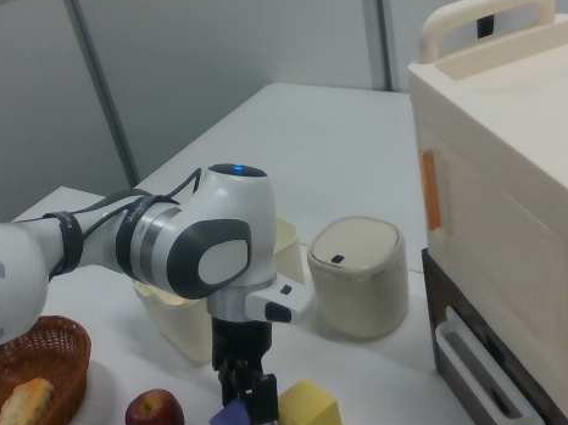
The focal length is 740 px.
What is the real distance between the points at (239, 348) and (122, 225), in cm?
20.9
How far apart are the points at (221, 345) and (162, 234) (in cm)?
19.2
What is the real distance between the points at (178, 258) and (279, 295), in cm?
15.4
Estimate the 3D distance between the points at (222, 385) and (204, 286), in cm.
25.7
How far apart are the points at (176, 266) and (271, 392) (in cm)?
22.2
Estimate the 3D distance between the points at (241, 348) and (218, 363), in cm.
12.0
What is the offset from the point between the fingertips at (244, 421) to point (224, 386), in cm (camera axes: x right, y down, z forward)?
-2.6, -4.1, 2.4
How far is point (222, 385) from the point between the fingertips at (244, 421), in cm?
5.6
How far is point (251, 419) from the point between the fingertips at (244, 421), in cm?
6.9
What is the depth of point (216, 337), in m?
0.90
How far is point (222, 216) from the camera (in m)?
0.80
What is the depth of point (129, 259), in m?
0.80
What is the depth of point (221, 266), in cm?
78.5
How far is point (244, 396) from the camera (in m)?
0.90
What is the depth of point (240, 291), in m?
0.85
